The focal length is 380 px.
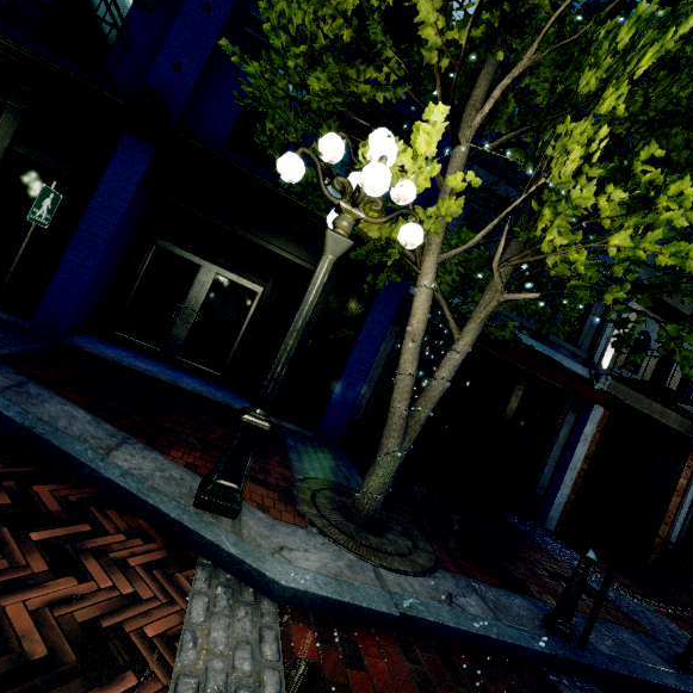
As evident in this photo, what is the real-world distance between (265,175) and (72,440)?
17.9ft

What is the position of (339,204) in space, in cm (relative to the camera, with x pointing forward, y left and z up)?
(335, 6, 126)

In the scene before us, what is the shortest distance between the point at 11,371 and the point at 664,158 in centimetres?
729

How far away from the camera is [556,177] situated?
346 cm

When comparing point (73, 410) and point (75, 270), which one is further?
point (75, 270)

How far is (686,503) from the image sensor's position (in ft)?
33.1

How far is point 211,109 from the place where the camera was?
667 cm

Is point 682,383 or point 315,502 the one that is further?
point 682,383

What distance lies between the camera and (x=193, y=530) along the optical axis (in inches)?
113

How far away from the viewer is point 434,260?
422 centimetres

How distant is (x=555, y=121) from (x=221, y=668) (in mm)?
5686

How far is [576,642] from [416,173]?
484 cm

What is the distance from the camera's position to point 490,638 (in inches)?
128

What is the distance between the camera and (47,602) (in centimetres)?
199

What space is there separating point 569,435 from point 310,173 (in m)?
8.51

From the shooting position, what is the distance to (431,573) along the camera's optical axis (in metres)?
3.91

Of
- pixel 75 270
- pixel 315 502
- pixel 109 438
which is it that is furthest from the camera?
pixel 75 270

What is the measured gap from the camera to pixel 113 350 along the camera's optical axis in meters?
6.84

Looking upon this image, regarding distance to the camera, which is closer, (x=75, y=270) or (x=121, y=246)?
(x=75, y=270)

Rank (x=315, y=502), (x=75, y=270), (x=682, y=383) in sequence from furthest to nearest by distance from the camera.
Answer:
1. (x=682, y=383)
2. (x=75, y=270)
3. (x=315, y=502)

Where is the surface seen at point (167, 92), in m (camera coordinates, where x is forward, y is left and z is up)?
(6.26, 2.97, 4.23)

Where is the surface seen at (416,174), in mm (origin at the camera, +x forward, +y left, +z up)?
(3473, -647, 1578)

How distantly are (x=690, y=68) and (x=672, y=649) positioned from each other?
21.7 feet
